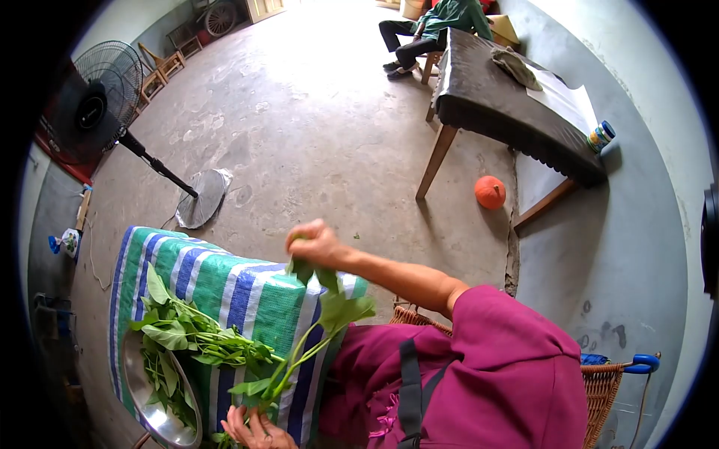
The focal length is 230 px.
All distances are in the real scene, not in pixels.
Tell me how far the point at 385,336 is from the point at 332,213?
0.756 metres

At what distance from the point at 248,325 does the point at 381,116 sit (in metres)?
1.371

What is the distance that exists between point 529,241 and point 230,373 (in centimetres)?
130.9

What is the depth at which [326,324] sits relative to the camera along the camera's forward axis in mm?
353

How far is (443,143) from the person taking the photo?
0.697 metres

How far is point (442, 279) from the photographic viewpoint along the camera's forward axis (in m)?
0.363

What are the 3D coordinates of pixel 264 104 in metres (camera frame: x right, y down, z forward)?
(-0.785, -1.000, 1.343)

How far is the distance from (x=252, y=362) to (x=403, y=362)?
0.917ft

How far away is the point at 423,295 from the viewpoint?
353mm

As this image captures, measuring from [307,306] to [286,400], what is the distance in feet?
0.728

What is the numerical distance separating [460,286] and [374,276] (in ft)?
0.482

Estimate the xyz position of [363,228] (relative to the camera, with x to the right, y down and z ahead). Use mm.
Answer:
(-35, -53, 1099)

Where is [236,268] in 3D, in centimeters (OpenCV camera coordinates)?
(-30.0, 6.6, 44.8)

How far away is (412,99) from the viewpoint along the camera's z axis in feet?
4.530

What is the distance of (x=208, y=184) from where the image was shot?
43.89 inches

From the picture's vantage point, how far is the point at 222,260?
0.454 meters

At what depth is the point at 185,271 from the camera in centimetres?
42.6

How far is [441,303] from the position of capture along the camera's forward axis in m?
0.353
